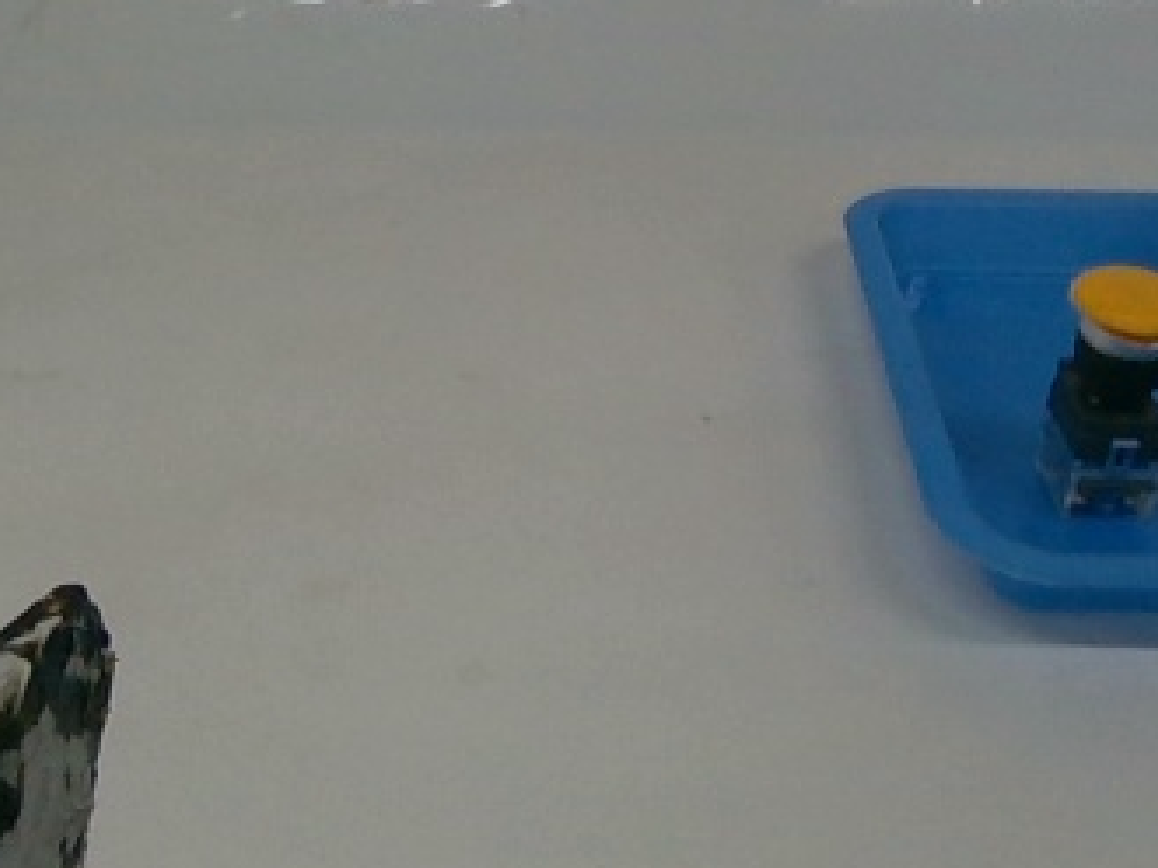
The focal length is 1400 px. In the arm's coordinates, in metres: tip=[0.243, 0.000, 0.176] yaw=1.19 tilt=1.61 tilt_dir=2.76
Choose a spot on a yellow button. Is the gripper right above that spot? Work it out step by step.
Yellow button: at (1121, 379)
Where the gripper would land: below the picture
Offset right in the picture ≈ 0.161 m
Offset up in the picture ≈ 0.293 m
Picture right, in the arm's axes = (cos(yaw), sin(yaw)) = (cos(1.19), sin(1.19)) = (0.372, 0.928)
Picture up, in the arm's axes = (-sin(yaw), cos(yaw)) = (-0.928, 0.372)
Move = offset right × picture right + offset up × picture up = 0.161 × (0.372, 0.928) + 0.293 × (-0.928, 0.372) = (-0.212, 0.258) m
Goal = tip + move = (0.243, 0.000) + (-0.212, 0.258) = (0.031, 0.258) m
Distance to move = √((-0.212)² + 0.258²) = 0.334 m
Lined up (within 0.02 m)? 0.334 ≥ 0.02, so no
